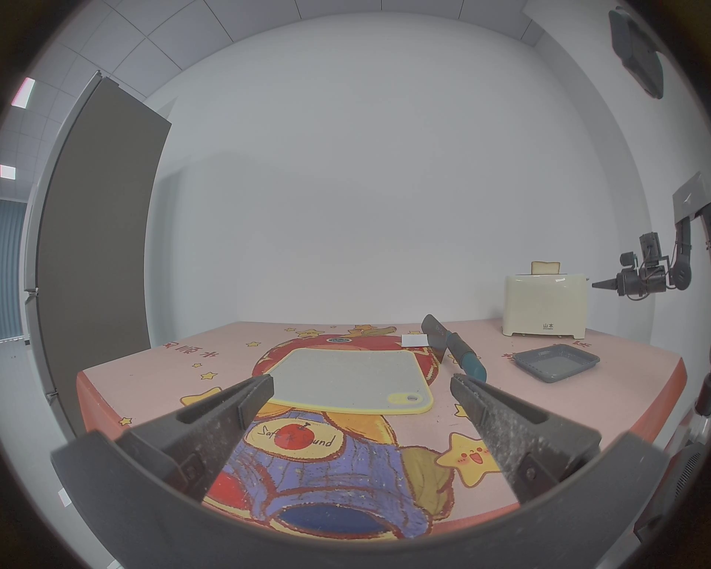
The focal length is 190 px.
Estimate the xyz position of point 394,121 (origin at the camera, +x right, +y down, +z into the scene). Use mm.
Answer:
(155, -660, 622)

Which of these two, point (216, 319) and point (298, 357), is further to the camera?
point (216, 319)

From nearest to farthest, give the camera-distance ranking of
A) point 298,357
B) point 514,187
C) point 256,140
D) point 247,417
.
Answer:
point 247,417, point 298,357, point 514,187, point 256,140

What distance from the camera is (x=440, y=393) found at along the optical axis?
22.8cm

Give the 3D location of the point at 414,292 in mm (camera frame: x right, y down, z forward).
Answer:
(197, 23, 637)

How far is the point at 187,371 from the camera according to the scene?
260mm

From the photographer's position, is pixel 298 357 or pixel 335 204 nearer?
pixel 298 357

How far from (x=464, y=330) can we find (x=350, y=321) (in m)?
0.364

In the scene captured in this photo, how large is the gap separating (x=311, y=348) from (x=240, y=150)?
895mm

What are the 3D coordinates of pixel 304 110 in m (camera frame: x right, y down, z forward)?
(-0.229, -0.769, 0.649)

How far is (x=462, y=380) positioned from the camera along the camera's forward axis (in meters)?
0.080

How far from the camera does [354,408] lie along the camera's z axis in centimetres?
20.8

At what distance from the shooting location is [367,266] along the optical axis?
0.647 metres

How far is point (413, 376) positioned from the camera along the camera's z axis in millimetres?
275

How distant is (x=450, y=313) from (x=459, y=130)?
0.743m

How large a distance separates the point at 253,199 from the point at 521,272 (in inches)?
42.74

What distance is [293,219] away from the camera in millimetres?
662

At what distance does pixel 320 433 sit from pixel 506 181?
960 millimetres

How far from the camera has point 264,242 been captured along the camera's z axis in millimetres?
672

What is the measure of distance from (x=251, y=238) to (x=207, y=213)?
29.1 cm

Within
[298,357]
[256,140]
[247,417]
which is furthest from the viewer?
[256,140]

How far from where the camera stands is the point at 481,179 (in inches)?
23.86
